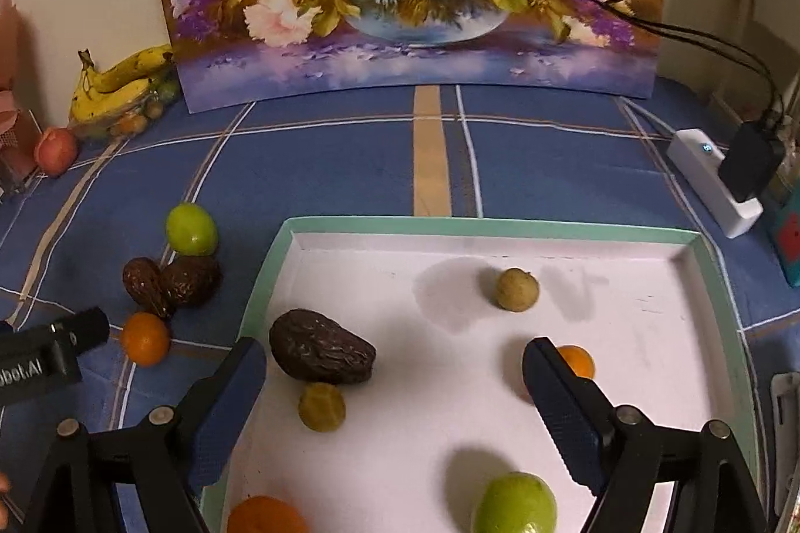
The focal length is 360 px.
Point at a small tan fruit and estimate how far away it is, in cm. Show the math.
Location: (518, 290)
Edge pixels: (514, 312), (520, 268)
Span in the image = √((520 − 514)² + (312 − 268)²) = 44 px
True span ≈ 2.4 cm
Distance from the camera = focal length × true span / span in the image = 360 × 2.4 / 44 = 19.6 cm
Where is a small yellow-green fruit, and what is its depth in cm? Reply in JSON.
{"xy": [323, 407], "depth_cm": 15.4}
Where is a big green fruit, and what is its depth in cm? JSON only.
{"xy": [514, 522], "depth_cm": 10.4}
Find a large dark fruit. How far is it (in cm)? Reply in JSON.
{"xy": [321, 355], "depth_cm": 16.6}
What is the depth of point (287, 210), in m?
0.258
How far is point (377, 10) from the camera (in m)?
0.308
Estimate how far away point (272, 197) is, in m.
0.269
